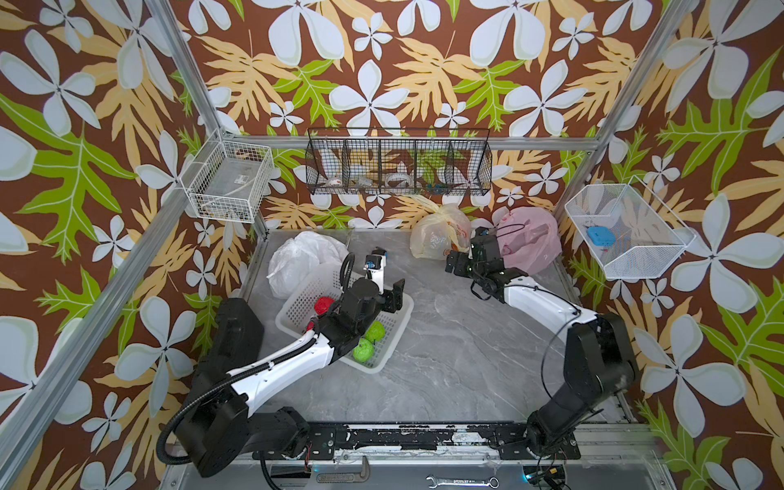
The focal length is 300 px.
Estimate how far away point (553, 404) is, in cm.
60.8
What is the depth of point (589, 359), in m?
0.460
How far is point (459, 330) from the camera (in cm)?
95.5
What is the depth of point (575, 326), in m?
0.494
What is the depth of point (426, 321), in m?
0.979
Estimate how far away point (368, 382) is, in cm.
85.7
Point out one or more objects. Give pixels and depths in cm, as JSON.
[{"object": "black base rail", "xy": [501, 441], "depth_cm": 75.2}]
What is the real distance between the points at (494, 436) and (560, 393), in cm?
28.8
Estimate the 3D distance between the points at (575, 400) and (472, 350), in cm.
39.9
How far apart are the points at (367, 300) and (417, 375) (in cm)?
39.5
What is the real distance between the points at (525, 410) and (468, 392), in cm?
15.3
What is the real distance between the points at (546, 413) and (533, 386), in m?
0.231
